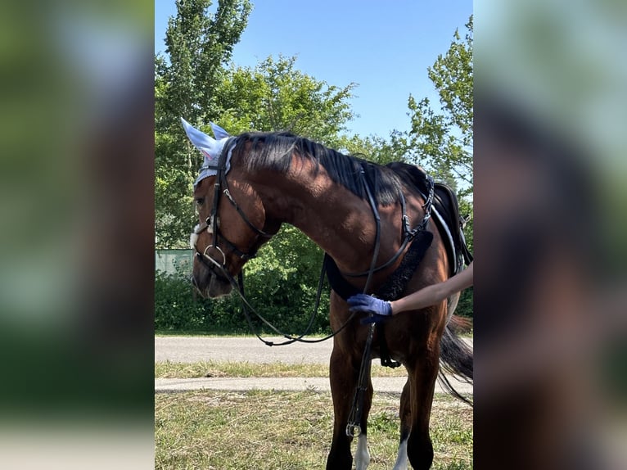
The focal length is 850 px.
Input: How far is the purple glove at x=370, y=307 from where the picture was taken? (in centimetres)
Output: 324.1 centimetres
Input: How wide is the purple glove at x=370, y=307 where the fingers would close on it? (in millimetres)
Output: 99 millimetres
